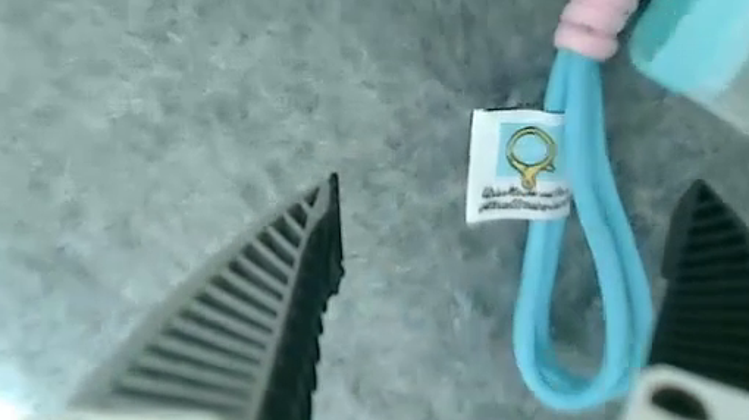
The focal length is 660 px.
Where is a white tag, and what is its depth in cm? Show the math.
Pixel: (516, 181)
Edges: (515, 110), (518, 218)
Size in the image = √((518 − 515)² + (218 − 110)²) = 108 px
Actual size ≈ 3.0 cm
Depth = focal length × actual size ÷ size in the image = 660 × 3.0 ÷ 108 = 18.3 cm
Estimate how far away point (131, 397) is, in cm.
7.8
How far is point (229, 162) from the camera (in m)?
0.175
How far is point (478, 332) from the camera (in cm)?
18.5
